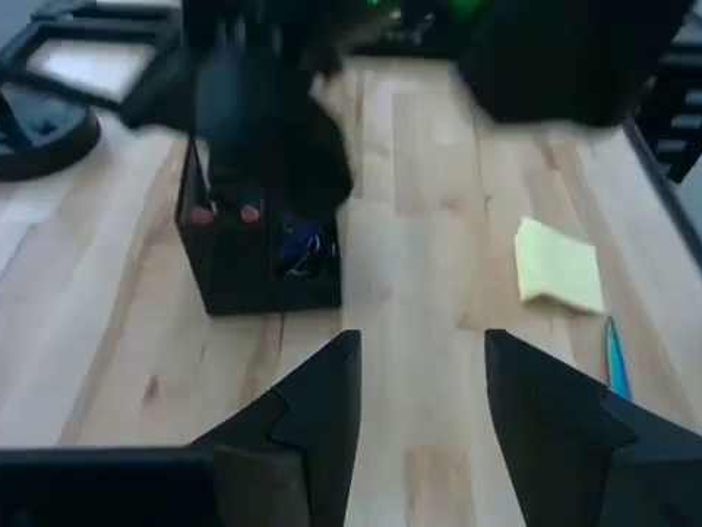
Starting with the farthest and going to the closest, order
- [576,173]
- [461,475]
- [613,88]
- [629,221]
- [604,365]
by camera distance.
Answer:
[576,173] > [629,221] > [604,365] > [461,475] > [613,88]

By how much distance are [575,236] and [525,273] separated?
7.7 cm

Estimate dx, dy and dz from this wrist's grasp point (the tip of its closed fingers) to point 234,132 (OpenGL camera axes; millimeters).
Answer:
(-50, 57, -27)

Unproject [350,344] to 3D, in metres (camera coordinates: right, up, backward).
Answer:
(0.000, -0.017, -0.097)

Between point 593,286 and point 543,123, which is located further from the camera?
point 593,286

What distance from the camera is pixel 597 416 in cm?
6.3

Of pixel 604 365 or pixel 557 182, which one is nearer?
pixel 604 365

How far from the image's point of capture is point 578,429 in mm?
63

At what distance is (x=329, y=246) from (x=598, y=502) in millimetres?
328

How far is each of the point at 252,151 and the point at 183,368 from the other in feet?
0.807

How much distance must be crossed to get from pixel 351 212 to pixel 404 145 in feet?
0.391

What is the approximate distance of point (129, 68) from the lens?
23.50 inches

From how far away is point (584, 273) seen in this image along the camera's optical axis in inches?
15.64

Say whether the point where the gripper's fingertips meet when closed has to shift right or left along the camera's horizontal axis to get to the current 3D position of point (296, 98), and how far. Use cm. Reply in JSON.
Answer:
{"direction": "left", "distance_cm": 3.3}

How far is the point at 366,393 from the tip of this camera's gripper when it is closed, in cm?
23.4

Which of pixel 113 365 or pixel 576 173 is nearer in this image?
pixel 113 365

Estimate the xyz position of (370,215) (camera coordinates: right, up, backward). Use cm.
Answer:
(1.9, 4.4, -44.2)

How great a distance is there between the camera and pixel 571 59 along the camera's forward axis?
123mm

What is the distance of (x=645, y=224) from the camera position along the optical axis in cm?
43.8

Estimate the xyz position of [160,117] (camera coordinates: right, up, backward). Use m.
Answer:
(-0.087, 0.067, -0.223)

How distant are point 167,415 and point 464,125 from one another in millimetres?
422

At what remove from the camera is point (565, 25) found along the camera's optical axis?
11.6cm

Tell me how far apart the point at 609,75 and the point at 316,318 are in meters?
0.279

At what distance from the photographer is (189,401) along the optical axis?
32.8cm

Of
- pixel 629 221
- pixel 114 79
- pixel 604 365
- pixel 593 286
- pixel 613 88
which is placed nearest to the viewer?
pixel 613 88

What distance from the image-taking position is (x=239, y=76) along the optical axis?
13.8cm

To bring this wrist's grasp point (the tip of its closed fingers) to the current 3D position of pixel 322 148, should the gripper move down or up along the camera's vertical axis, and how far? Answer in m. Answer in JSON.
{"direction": "up", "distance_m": 0.057}
